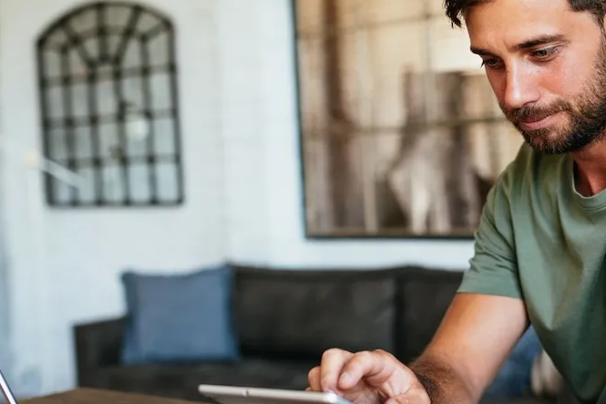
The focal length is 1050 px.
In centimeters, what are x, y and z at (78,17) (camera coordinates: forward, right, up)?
(550, -116, 95)

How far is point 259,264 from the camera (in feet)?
14.7

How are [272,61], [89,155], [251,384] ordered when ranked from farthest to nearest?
[89,155] > [272,61] > [251,384]

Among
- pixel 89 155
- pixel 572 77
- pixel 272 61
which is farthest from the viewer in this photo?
pixel 89 155

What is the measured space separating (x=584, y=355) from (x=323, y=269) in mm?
2616

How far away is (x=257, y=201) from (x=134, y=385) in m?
0.94

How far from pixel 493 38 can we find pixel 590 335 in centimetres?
49

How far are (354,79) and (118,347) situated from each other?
1453 mm

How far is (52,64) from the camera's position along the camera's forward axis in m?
5.68

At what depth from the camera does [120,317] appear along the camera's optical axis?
14.4ft

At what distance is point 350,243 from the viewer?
439 centimetres

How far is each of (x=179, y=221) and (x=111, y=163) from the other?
0.54 metres

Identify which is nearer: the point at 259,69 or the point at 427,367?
the point at 427,367

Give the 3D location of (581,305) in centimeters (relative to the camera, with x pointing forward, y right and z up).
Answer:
(159, 43, -16)

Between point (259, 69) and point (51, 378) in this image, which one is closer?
point (259, 69)

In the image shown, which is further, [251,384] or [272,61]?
[272,61]

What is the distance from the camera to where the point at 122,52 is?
5289 mm

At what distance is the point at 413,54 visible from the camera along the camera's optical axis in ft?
13.5

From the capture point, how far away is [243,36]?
4451mm

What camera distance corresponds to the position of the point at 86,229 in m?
5.56

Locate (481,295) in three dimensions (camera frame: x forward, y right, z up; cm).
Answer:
(171, 29, -15)

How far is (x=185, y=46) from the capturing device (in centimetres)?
501

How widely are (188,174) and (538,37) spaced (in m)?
3.72
